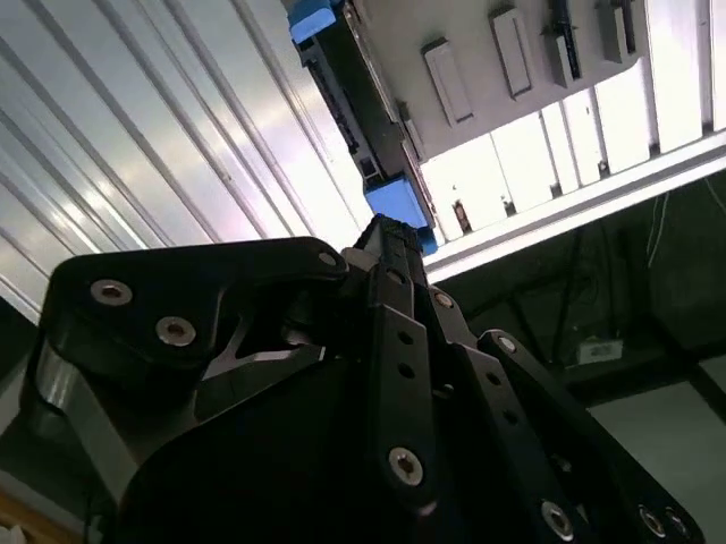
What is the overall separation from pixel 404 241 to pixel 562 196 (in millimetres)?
271

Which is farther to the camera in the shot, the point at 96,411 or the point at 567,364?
the point at 567,364

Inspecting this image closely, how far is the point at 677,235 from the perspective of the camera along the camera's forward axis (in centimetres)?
135.8

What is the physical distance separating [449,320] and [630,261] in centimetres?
151.9

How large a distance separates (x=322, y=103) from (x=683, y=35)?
0.26 meters

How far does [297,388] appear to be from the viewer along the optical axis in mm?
82

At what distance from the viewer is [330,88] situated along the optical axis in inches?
6.94

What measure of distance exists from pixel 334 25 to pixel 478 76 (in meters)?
0.18

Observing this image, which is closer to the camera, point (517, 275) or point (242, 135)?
point (242, 135)

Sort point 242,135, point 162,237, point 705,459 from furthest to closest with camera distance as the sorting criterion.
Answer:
point 705,459
point 162,237
point 242,135

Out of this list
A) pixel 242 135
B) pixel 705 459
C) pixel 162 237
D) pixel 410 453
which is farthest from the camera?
pixel 705 459

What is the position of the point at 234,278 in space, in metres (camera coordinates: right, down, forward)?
(-0.026, 0.002, 0.093)

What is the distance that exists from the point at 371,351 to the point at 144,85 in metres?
0.32

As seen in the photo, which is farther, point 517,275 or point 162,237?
point 517,275

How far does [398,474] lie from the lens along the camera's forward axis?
0.06 m

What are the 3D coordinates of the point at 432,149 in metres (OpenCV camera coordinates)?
(0.054, -0.091, 0.342)

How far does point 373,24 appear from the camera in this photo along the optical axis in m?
0.29

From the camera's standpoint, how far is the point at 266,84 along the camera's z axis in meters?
0.32

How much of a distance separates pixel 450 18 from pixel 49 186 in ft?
1.09

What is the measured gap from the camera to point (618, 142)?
351 mm

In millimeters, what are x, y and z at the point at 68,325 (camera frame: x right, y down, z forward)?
(-45, 9, 69)

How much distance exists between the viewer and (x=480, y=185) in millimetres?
370

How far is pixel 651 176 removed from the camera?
0.37m
